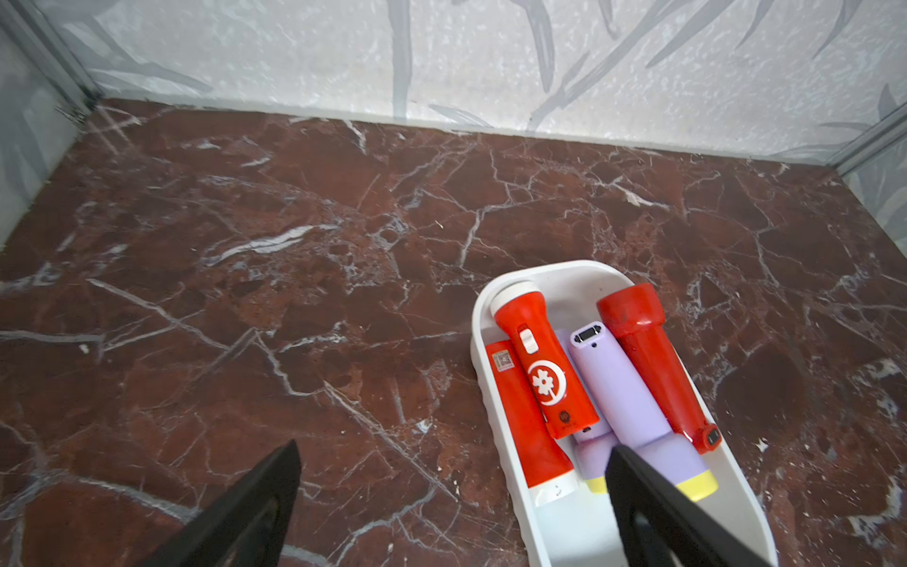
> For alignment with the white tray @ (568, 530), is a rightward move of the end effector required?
yes
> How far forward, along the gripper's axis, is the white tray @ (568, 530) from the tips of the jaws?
7.8 cm from the fingertips.
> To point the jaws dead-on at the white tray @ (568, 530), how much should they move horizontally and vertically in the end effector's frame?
It's 9.2 cm to the right and 18.9 cm down.
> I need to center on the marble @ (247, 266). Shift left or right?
The marble @ (247, 266)? left.
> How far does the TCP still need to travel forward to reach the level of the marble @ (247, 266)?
22.0 cm from the fingertips.
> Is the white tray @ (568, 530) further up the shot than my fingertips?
No.
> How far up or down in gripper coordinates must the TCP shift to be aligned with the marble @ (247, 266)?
The up/down move of the end effector in its own frame that lines it up with the marble @ (247, 266) is 4.0 cm down.
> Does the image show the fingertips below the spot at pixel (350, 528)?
No.
